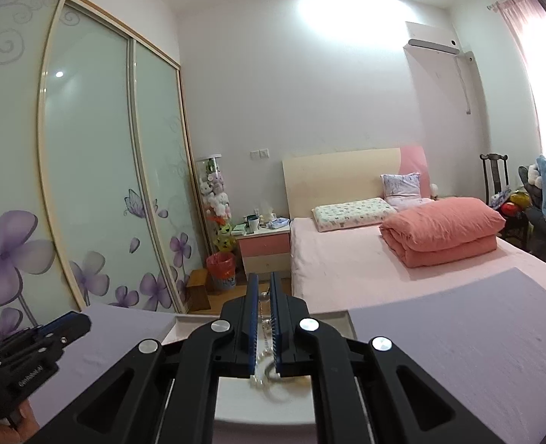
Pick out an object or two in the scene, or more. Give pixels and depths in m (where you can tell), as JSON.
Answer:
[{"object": "pearl bracelet", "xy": [263, 379]}, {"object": "small silver earring", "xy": [265, 296]}, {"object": "tray", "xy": [173, 331], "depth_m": 0.381}]

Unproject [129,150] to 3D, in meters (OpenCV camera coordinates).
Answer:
(-0.936, -0.472, 1.286)

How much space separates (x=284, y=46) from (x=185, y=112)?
1.222 m

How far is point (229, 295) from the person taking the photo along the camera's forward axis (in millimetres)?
1874

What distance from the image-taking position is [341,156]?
6.726 ft

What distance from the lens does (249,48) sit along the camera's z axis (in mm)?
1901

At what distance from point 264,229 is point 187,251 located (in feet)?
2.296

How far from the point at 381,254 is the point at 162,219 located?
149.1 cm

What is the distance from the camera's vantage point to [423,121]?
192.5cm

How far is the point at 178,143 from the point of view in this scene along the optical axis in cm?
196.8

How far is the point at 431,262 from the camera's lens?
3.216ft

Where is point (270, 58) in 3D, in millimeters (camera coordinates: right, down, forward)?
(-11, -1618, 1917)

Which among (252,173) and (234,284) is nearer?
(234,284)

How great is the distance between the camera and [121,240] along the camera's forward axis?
1.154m

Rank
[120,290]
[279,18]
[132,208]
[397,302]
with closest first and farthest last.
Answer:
[397,302] < [120,290] < [132,208] < [279,18]

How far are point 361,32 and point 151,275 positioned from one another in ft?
9.735

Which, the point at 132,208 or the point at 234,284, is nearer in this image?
the point at 132,208

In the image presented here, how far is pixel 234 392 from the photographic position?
10.08 inches
